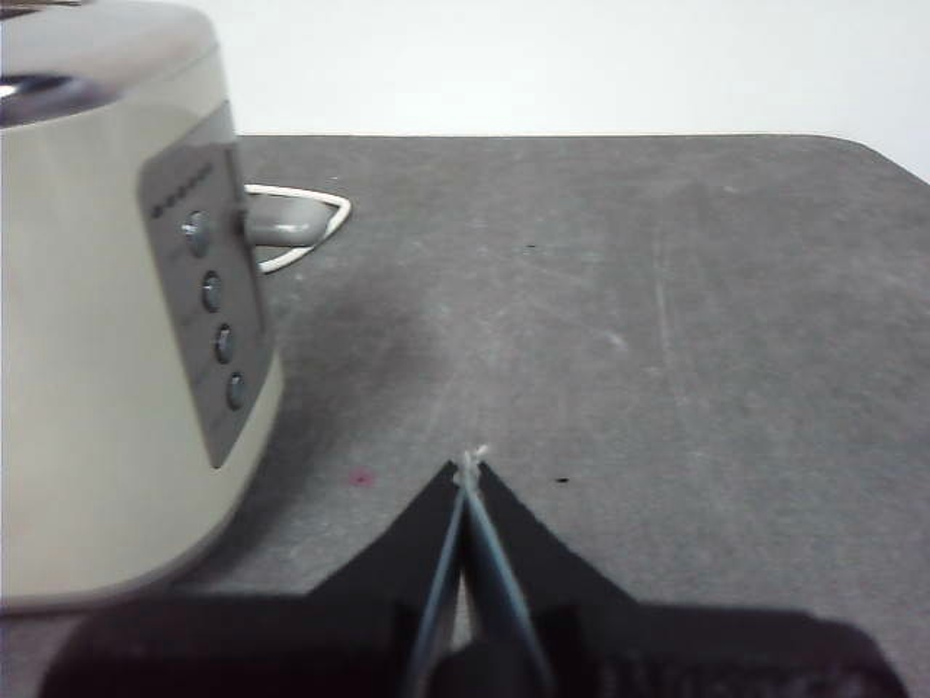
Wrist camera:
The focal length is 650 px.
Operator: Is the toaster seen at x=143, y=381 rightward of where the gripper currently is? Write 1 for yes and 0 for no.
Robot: 0
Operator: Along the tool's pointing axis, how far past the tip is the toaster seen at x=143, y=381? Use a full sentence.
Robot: The approach depth from the fingertips to the toaster seen at x=143, y=381 is about 0.060m.
